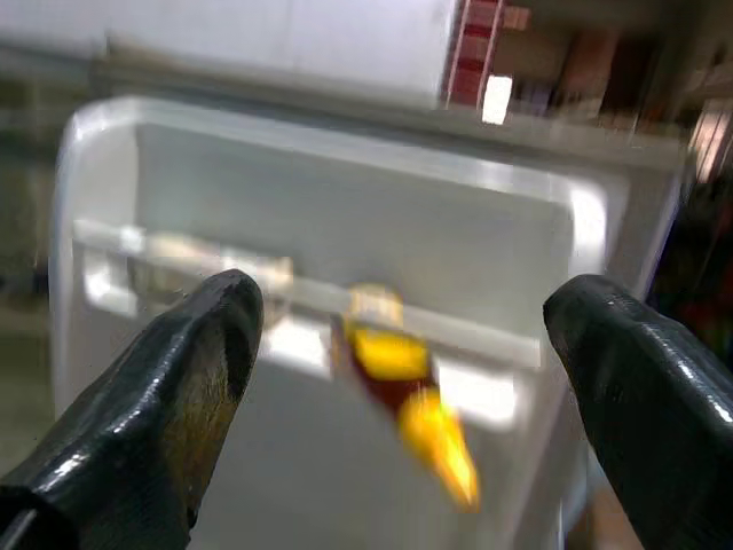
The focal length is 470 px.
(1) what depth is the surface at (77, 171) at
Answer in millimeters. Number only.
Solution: 306
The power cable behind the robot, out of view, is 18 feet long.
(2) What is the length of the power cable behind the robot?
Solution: 18 feet
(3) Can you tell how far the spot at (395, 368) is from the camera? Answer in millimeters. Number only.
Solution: 294
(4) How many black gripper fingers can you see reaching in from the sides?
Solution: Two
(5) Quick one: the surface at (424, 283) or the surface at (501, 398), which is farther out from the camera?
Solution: surface at (424, 283)
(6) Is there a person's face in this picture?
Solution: No
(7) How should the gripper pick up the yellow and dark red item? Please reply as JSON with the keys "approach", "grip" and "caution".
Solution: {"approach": "centre the item between the two fingers and move in slowly", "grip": "close gently around its middle", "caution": "avoid bumping the pale bar and walls around it"}
